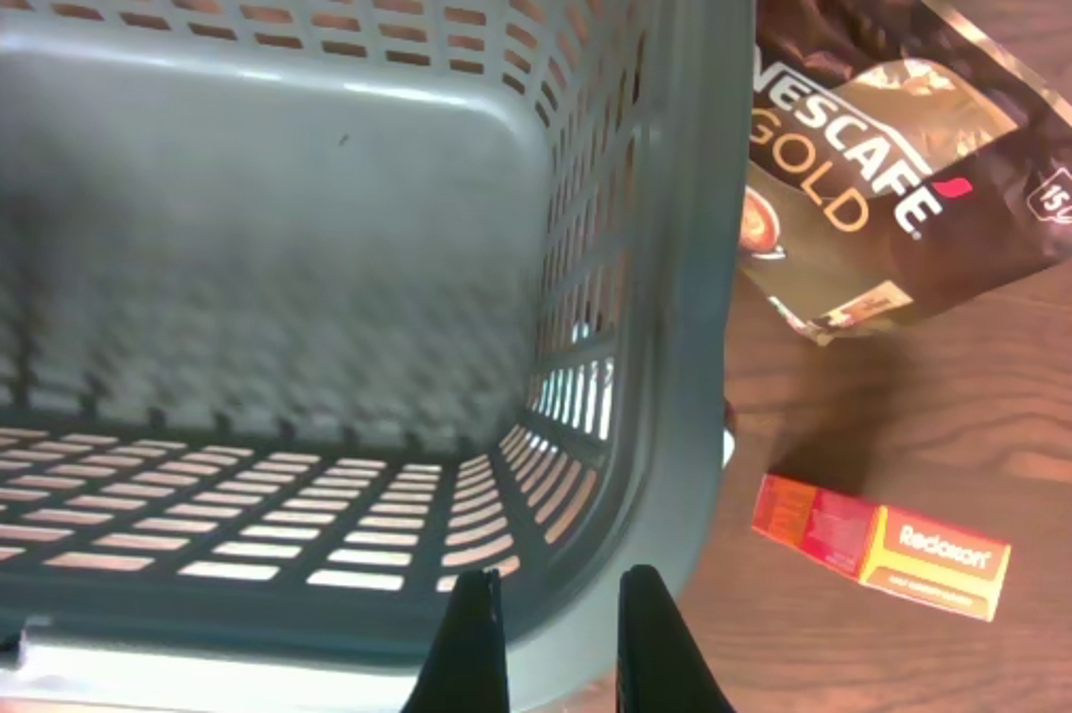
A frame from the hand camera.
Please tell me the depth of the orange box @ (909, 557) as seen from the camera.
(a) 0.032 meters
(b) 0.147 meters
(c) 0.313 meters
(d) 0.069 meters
(c) 0.313 meters
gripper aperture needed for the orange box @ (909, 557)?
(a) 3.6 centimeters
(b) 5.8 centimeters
(a) 3.6 centimeters
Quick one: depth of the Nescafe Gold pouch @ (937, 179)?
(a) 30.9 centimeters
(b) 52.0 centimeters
(a) 30.9 centimeters
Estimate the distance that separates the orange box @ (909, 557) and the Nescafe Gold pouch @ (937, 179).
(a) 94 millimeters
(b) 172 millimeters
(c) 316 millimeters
(b) 172 millimeters
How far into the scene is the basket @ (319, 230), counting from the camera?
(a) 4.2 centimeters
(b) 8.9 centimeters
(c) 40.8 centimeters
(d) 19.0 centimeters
(c) 40.8 centimeters
